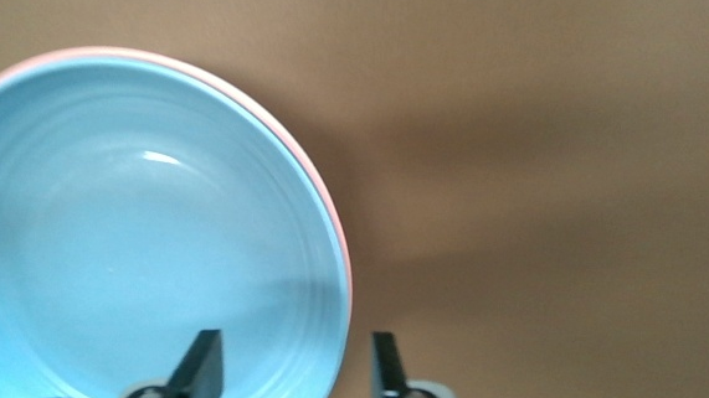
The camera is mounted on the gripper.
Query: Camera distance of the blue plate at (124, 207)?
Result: Approx. 23.1 centimeters
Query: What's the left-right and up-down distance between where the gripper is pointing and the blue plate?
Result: Left 8.8 centimeters, then up 4.0 centimeters
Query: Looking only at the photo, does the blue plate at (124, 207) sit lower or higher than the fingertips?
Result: Higher
